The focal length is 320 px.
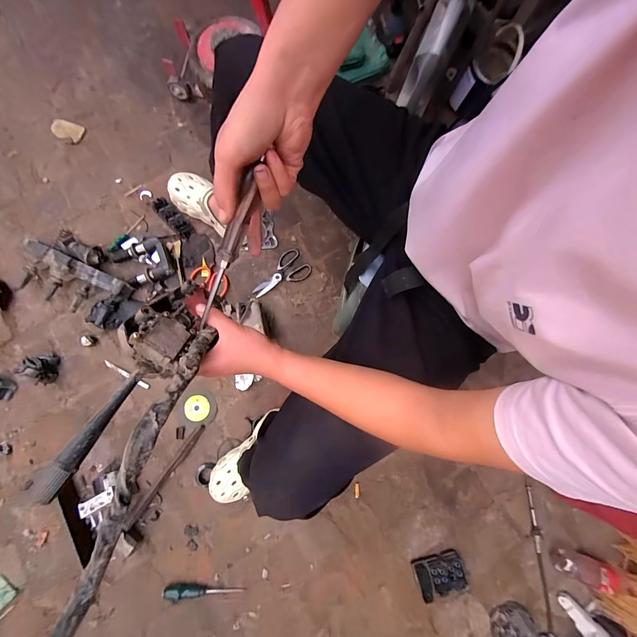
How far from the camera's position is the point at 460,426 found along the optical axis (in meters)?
0.315

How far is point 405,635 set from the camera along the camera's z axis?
80.5 centimetres

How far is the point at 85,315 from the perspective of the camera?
85.3 centimetres

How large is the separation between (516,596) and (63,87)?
1.902 metres

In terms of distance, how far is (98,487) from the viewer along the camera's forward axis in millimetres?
749

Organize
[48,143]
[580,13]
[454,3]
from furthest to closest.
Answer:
1. [48,143]
2. [454,3]
3. [580,13]

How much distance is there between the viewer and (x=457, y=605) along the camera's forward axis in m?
0.819

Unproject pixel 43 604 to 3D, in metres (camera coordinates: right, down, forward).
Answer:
(-0.629, 0.656, 0.725)

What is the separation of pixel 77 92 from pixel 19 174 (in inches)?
11.68

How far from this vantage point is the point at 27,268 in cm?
81.7

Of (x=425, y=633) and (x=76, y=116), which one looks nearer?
(x=425, y=633)

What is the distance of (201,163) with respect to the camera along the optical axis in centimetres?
93.6

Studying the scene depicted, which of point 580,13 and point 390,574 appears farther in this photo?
point 390,574

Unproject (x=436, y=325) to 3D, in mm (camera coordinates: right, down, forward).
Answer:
(185, 11, 495)

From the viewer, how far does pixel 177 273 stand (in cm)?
89.0

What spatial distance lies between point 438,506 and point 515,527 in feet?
0.705

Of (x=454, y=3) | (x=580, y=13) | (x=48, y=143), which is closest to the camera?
(x=580, y=13)

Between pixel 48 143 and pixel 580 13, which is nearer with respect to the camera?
pixel 580 13

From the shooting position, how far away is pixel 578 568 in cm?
78.1

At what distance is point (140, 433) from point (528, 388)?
1.102ft

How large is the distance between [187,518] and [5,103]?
128.2 centimetres

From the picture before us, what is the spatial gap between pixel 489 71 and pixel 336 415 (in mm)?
1175

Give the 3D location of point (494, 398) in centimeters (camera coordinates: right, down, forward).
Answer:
(17.3, 7.9, 31.2)
